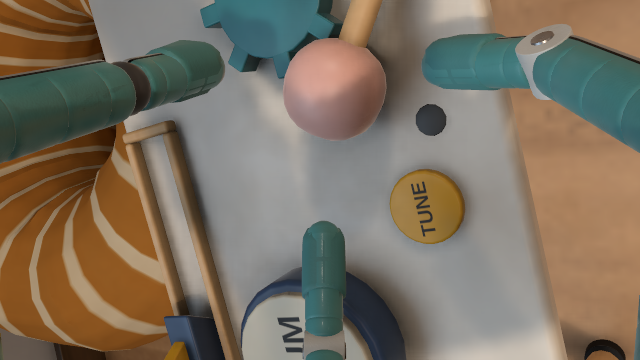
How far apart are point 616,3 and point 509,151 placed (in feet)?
0.87

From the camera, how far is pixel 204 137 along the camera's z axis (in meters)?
0.29

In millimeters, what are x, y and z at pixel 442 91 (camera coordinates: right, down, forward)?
(49, -35, 220)

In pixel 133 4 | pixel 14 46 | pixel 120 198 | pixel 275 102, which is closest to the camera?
pixel 275 102

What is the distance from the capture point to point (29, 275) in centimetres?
47.8

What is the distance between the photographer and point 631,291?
1.436 feet

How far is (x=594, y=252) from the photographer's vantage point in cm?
44.5

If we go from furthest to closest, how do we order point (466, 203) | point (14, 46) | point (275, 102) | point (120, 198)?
1. point (14, 46)
2. point (120, 198)
3. point (275, 102)
4. point (466, 203)

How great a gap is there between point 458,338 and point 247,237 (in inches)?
4.54

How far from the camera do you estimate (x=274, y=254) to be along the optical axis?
28.0cm

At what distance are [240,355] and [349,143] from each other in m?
0.14

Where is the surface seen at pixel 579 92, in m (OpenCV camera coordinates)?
(0.051, -0.017, 0.108)

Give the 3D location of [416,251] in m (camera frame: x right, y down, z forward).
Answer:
(0.042, 0.031, 0.241)

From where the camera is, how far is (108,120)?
0.12m

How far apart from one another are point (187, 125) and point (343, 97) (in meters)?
0.12

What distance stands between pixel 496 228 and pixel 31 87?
0.18 metres

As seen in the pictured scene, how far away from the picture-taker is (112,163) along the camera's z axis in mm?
477

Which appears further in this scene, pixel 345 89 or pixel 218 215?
pixel 218 215

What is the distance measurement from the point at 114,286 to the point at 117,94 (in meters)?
0.38

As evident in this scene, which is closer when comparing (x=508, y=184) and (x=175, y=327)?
(x=508, y=184)

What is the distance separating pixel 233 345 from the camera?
0.30m

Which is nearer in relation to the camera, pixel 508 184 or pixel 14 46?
pixel 508 184

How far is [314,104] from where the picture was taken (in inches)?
8.05
